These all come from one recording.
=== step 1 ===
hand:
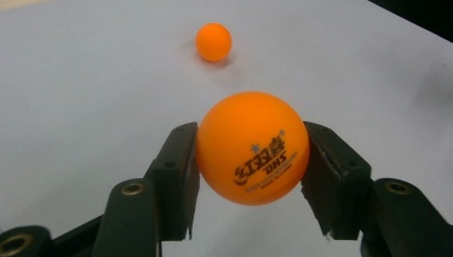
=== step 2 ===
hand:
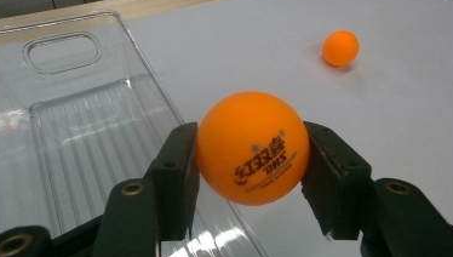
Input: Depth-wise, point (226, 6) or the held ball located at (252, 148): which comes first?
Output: the held ball located at (252, 148)
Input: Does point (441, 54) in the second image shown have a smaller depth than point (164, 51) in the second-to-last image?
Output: no
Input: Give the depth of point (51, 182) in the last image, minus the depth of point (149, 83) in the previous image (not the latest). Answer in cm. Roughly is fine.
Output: -6 centimeters
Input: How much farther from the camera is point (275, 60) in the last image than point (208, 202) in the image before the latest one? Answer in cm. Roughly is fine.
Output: 11 centimeters
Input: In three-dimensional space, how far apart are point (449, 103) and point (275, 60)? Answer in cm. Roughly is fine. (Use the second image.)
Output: 20 centimeters
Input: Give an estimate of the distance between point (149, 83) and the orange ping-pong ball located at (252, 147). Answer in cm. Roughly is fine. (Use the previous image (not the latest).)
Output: 21 centimeters
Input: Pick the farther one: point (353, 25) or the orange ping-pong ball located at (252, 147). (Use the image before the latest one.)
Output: point (353, 25)
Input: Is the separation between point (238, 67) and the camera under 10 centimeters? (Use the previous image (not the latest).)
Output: no
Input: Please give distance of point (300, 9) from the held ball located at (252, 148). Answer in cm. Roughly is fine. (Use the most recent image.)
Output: 39 centimeters
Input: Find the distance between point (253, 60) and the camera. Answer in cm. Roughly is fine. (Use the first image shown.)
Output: 31 centimeters
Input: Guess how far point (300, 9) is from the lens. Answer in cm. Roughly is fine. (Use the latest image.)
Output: 39 centimeters
